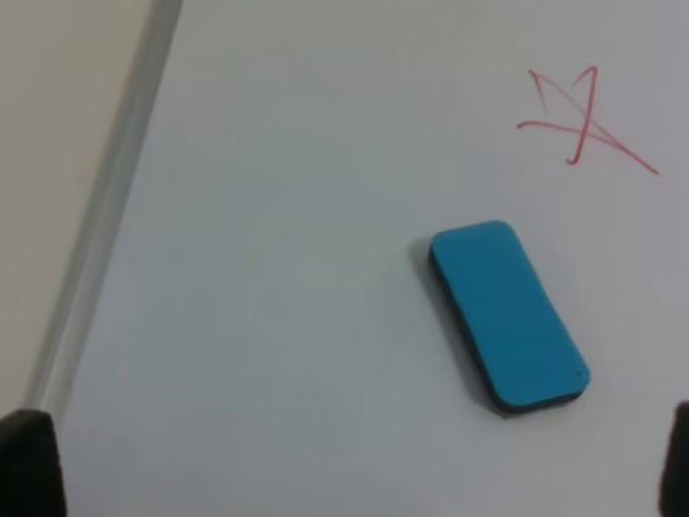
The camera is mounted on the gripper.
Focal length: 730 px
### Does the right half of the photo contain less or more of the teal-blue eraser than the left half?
more

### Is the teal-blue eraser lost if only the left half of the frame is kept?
yes

